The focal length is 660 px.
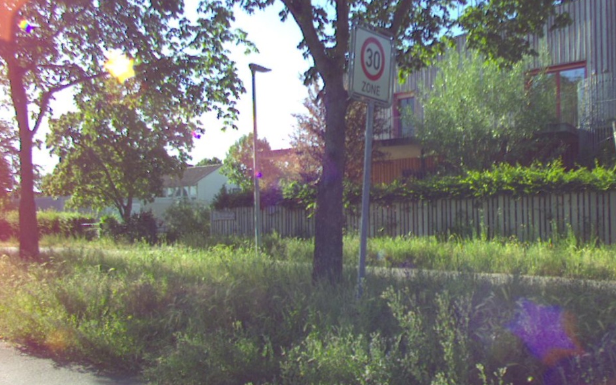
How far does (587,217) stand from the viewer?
15.5 metres

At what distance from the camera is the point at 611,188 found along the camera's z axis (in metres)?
15.0

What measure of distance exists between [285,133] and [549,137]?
8.62 meters

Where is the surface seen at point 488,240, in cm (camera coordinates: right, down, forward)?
(467, 120, 1685)

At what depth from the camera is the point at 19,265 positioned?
46.0 ft

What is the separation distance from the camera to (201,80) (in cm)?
1613

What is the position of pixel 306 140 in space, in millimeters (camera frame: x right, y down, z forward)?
(-17, -1614, 21308)

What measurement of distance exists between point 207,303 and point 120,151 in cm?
2385

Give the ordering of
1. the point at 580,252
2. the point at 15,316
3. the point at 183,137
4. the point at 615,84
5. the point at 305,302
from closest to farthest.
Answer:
the point at 305,302
the point at 15,316
the point at 580,252
the point at 615,84
the point at 183,137

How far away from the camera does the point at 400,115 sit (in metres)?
20.4

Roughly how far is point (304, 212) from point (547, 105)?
815 centimetres

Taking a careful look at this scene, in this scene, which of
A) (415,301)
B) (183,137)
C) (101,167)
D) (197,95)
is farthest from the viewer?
(183,137)

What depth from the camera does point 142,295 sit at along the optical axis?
364 inches

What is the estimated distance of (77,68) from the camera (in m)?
15.1

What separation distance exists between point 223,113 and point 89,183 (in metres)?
12.6

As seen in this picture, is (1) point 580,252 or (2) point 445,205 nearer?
(1) point 580,252

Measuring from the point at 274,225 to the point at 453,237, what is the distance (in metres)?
7.64

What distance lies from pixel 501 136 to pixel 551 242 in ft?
12.8

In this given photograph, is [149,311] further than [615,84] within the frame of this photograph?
No

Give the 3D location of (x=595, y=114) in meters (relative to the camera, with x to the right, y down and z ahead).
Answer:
(9.57, -2.52, 21.73)

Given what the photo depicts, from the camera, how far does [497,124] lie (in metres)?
20.3

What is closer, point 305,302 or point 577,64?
point 305,302

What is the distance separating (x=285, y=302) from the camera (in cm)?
687
